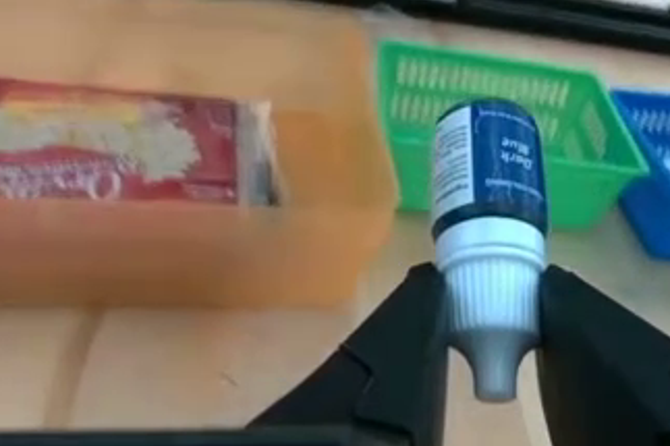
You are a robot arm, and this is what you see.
- Which one is farther, camera-wise: the green basket at <430, 77> or the white cap at <490, 247>?
- As for the green basket at <430, 77> and the white cap at <490, 247>, the farther away is the green basket.
- Checking: how far is the small bottle at <490, 198> from my camera right now? No need to be exact.
- The z-distance from the camera to the small bottle at <490, 198> is 0.10 m.
